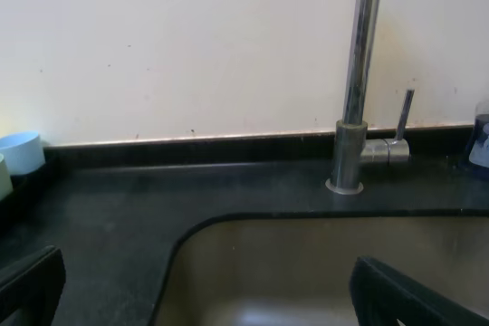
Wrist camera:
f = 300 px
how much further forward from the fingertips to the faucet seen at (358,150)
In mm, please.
264 mm
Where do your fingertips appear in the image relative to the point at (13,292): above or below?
above
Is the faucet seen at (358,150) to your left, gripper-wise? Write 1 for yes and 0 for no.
0
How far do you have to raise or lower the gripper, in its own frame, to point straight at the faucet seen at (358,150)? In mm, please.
down by 84 mm
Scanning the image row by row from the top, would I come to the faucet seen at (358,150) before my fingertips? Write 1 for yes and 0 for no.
1
